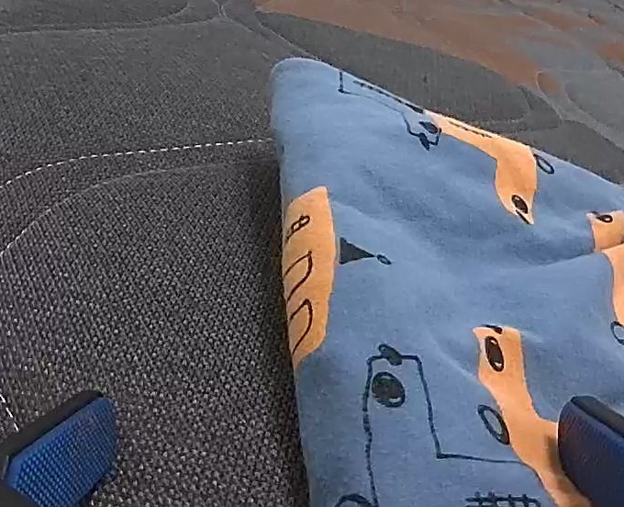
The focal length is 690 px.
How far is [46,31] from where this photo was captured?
0.375 metres

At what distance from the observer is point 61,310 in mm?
186

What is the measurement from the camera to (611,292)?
0.197m

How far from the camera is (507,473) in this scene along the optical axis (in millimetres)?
133

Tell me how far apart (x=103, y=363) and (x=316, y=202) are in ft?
0.232

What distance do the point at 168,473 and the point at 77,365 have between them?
0.137 ft

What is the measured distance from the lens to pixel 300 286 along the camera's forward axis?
0.562 ft

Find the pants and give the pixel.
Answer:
(512, 303)

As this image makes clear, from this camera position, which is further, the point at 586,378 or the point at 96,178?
the point at 96,178

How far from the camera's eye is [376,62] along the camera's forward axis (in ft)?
1.454

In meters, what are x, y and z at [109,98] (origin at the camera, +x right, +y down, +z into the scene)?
(-0.096, -0.072, 0.312)

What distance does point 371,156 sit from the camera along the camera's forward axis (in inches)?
8.17

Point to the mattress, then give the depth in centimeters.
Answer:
(52, 204), 22.9 centimeters

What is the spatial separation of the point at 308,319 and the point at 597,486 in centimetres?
7.5

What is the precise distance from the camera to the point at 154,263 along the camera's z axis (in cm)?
21.1

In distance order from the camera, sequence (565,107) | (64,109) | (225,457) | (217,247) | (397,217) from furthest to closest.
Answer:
(565,107), (64,109), (217,247), (397,217), (225,457)

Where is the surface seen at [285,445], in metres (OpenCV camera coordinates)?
(-0.006, 0.046, 0.163)

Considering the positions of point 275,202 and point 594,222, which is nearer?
point 594,222

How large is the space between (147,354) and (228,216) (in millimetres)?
75
